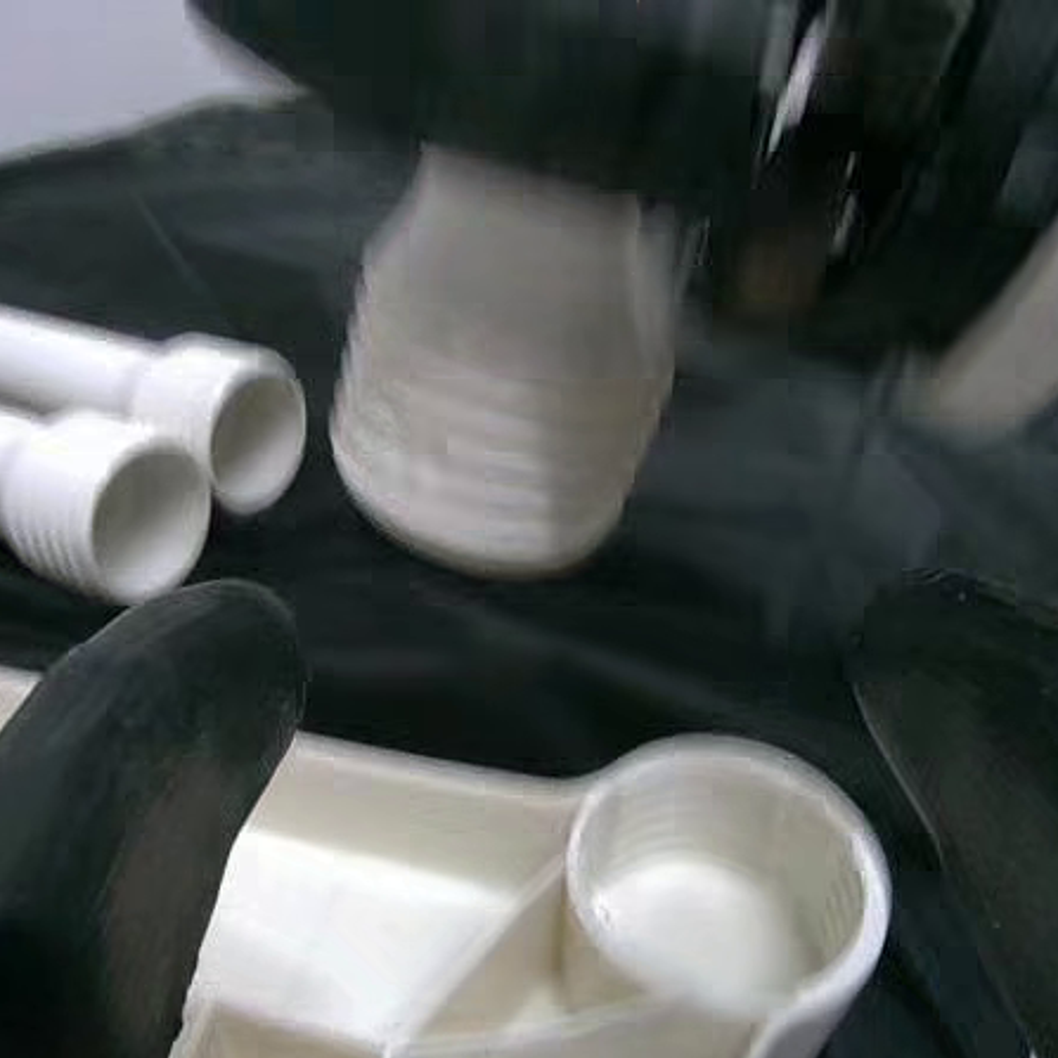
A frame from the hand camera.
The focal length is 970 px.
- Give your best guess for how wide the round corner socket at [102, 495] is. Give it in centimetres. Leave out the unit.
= 4.9
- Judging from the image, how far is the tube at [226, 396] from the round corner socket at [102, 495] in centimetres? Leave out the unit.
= 4.6
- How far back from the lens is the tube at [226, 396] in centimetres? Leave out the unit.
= 26.1
